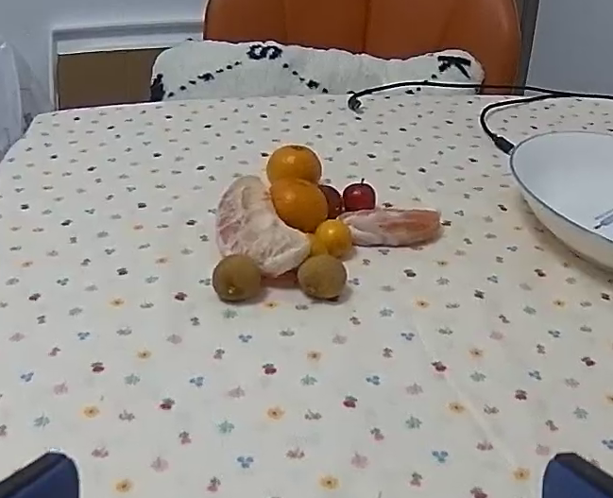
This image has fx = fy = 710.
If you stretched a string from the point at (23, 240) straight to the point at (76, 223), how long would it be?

~4.0 cm

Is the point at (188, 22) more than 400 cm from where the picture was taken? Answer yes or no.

No

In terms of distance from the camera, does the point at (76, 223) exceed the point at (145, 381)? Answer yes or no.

Yes

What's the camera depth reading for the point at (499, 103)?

~70.1 cm

